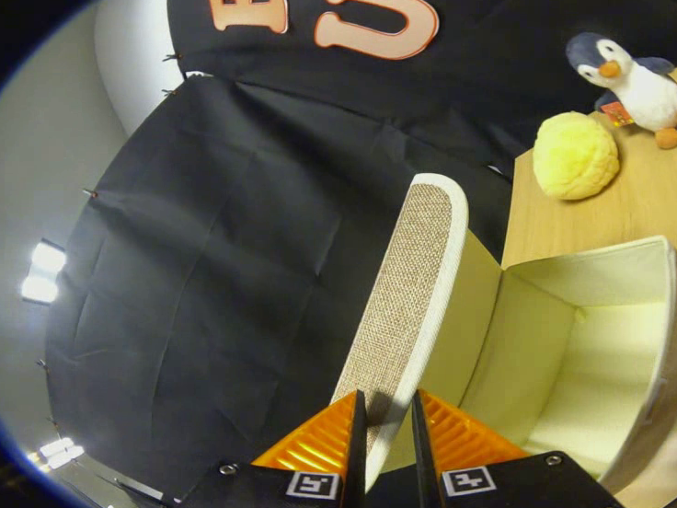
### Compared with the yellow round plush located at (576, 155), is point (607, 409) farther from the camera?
no

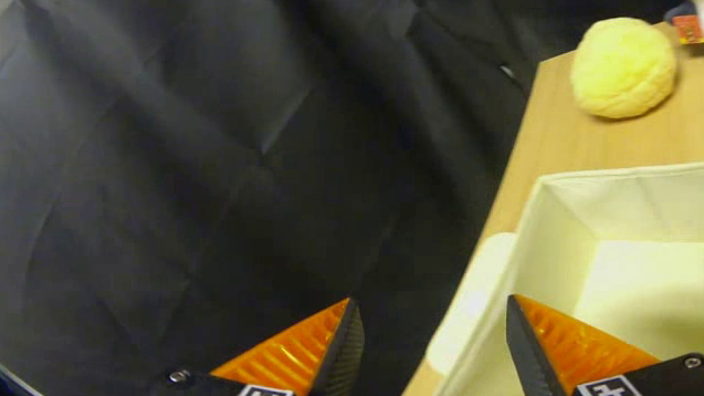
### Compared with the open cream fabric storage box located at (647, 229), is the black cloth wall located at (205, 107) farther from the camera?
yes

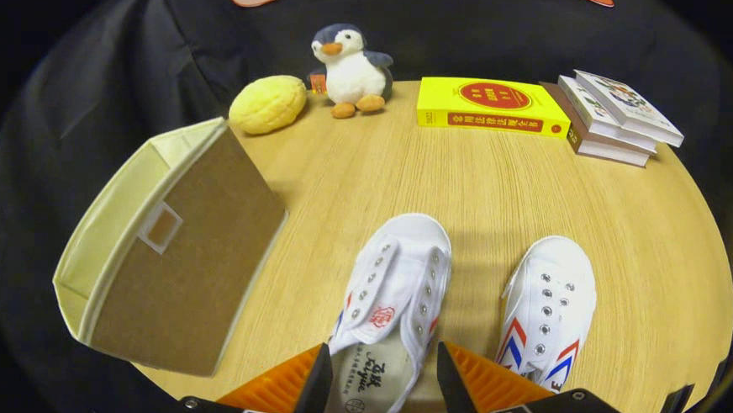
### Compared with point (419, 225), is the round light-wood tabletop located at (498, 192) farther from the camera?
yes

